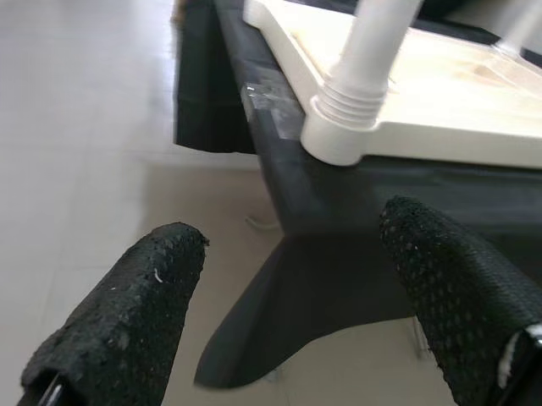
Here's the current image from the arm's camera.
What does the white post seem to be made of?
The white post seems to be made of plastic.
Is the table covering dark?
Yes, the table covering is dark.
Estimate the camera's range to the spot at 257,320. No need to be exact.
27 cm
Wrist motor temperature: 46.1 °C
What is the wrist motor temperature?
The wrist motor temperature is 46.1 °C.
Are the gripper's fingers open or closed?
The gripper's fingers are open.
